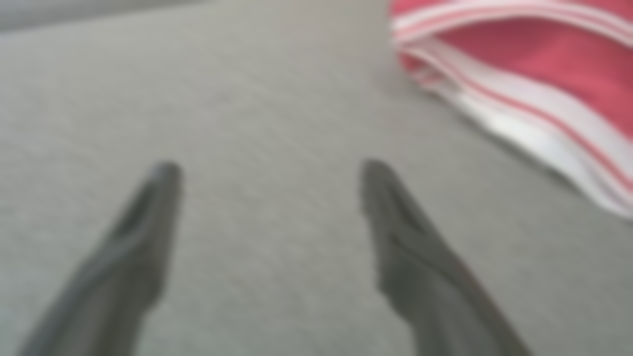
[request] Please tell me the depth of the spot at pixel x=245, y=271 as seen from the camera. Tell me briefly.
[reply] Roughly 149 mm.
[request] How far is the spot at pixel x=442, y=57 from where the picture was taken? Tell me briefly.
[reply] Approximately 248 mm.
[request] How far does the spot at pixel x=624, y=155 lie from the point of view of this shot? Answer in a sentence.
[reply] It's 222 mm away.
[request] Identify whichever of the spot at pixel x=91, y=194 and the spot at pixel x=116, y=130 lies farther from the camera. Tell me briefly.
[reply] the spot at pixel x=116, y=130
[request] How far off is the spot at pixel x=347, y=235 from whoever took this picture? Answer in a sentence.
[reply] That's 170 mm.
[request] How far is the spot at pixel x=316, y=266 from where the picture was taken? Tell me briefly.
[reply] About 156 mm.
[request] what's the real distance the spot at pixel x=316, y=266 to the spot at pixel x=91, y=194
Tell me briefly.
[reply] Somewhere around 85 mm.
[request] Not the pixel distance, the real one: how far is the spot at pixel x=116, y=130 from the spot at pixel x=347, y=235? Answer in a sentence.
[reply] That's roughly 109 mm.
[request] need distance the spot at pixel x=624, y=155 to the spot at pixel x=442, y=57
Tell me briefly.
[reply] Estimated: 95 mm.
